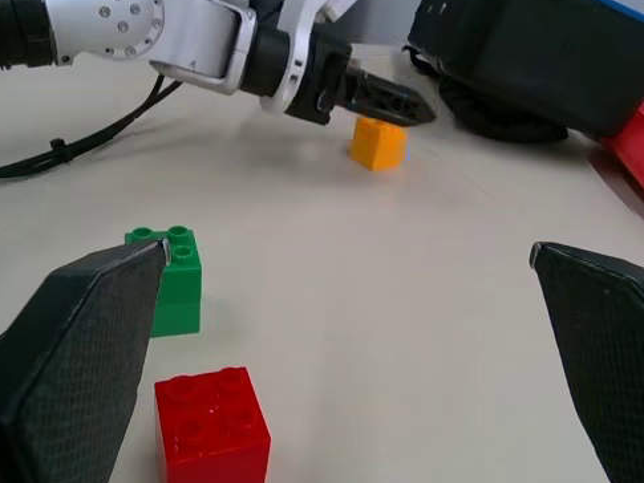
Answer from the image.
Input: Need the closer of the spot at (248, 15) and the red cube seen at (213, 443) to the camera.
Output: The red cube seen at (213, 443)
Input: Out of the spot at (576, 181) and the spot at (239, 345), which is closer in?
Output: The spot at (239, 345)
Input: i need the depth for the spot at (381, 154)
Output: Approximately 0.435 metres
